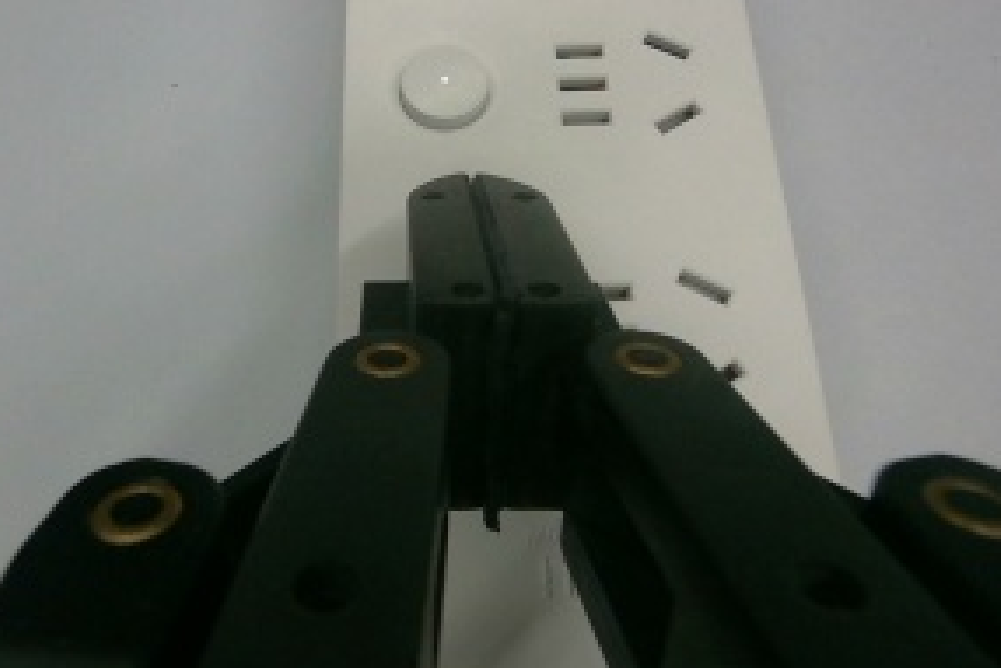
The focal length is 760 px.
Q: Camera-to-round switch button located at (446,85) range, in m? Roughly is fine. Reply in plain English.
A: Seen from the camera, the round switch button located at (446,85) lies at a depth of 0.13 m.
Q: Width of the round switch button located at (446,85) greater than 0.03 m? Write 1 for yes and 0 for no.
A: 0
